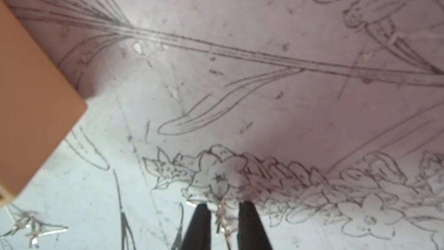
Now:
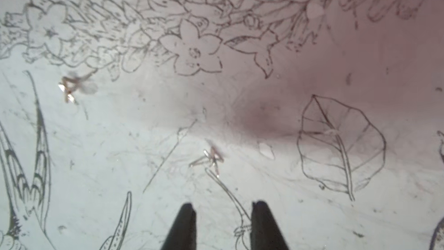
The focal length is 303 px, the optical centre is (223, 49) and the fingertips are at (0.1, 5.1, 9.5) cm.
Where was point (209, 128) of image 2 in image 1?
out of view
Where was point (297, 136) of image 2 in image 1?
out of view
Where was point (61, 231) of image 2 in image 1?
out of view
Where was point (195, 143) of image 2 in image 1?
out of view
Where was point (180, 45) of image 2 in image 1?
[357, 212]
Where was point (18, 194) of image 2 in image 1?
out of view
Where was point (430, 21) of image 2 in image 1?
out of view
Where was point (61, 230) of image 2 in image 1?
out of view
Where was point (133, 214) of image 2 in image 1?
out of view
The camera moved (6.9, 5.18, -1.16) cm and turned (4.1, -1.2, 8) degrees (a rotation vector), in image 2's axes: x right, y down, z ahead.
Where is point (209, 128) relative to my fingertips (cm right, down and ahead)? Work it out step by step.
Same point in image 1: out of view, so can't triangulate
Depth by eye ≈ 11.9 cm
Right of the camera ≈ -0.5 cm
Down from the camera ≈ 2.9 cm
Offset = (right, down, depth) - fingertips = (-0.5, 2.9, 11.9) - (0.1, 5.1, 9.5) = (-0.6, -2.2, 2.4) cm
Is that point where the fingertips would close? no
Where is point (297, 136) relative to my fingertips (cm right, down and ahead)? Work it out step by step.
Same point in image 1: out of view, so can't triangulate
Depth by eye ≈ 11.8 cm
Right of the camera ≈ 2.9 cm
Down from the camera ≈ 3.2 cm
Offset = (right, down, depth) - fingertips = (2.9, 3.2, 11.8) - (0.1, 5.1, 9.5) = (2.8, -1.9, 2.3) cm
Is that point where the fingertips would close? no
